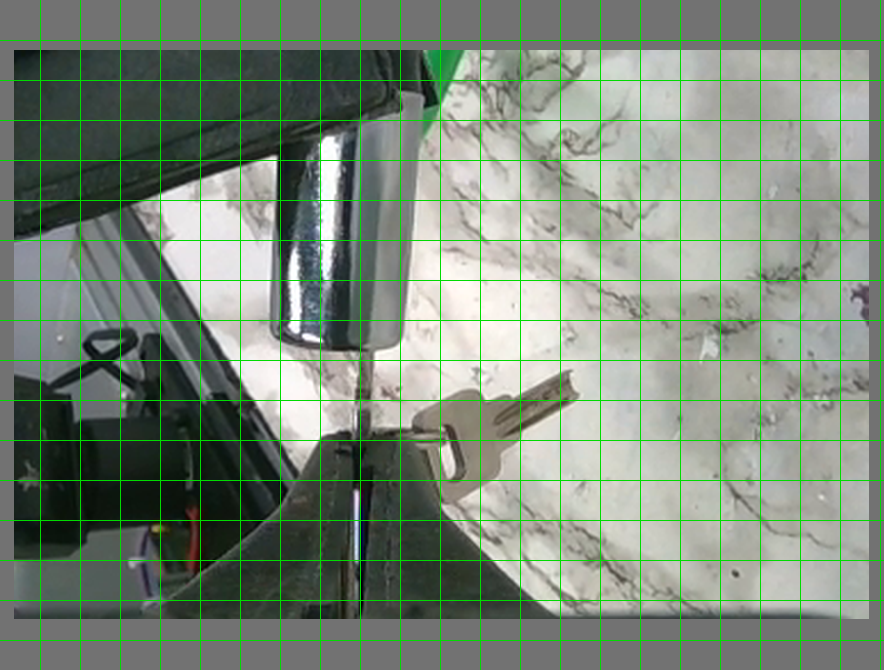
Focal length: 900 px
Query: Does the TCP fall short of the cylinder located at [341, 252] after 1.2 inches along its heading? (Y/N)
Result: N
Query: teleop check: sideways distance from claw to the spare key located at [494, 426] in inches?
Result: Best guess: 0.8 inches to the right.
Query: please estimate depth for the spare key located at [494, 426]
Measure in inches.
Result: The depth is 6.3 inches.
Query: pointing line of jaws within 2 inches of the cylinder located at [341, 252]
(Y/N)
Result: Y
